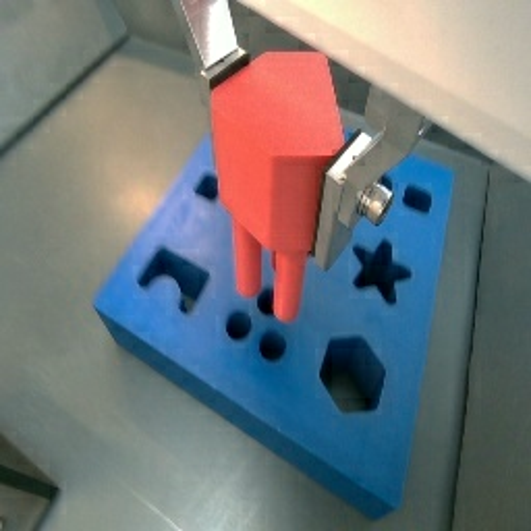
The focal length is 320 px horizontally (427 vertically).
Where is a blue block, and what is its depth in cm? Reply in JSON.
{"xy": [303, 386], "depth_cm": 21.2}
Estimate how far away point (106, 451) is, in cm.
24.4
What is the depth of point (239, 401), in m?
0.209
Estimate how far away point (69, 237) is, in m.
0.336
